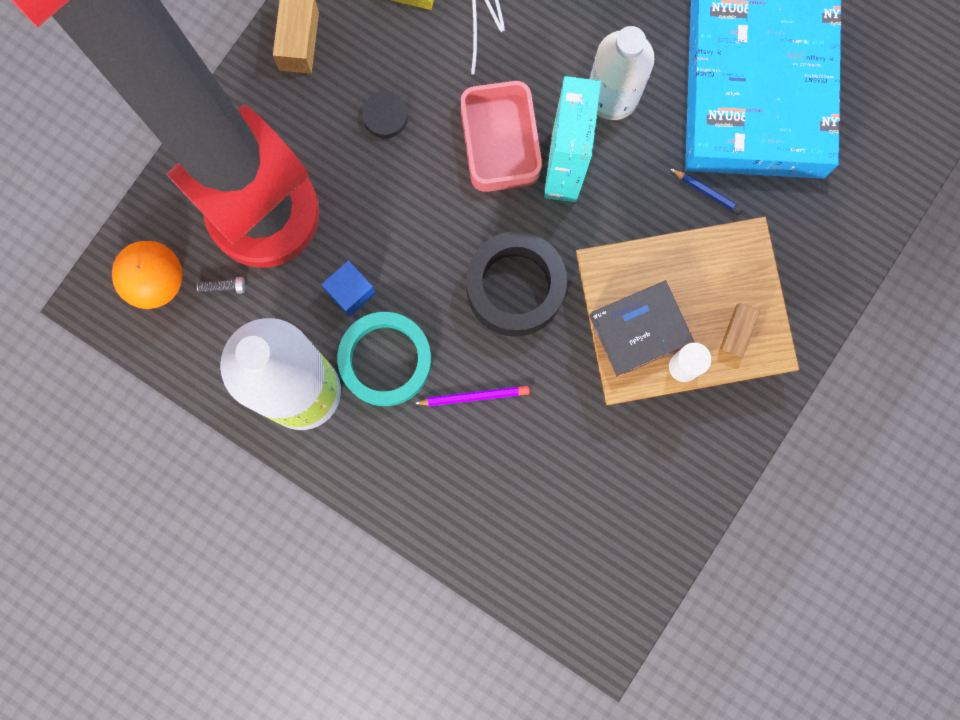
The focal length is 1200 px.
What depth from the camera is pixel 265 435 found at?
1.346 m

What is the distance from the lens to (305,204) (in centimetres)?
134.6

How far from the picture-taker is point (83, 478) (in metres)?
2.116

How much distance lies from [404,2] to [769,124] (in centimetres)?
44.8

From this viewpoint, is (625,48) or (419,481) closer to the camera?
(625,48)

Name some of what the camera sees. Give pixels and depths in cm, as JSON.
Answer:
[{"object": "block", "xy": [739, 331], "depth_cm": 128.4}]

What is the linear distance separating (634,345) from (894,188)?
1.262ft

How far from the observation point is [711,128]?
133.9cm

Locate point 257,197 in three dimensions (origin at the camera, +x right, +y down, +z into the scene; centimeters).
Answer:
(-22.2, -16.2, 119.5)

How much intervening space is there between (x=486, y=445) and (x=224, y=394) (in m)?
0.301

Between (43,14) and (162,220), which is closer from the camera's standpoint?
(43,14)

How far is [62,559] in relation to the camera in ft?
6.879

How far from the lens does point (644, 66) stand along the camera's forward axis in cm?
127.7

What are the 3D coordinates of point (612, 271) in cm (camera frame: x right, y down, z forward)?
(14.5, -9.7, 131.1)

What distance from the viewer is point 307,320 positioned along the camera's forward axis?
53.69 inches

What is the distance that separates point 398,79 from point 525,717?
3.836ft

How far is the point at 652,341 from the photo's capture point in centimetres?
127.4

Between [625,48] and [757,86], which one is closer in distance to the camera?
[625,48]
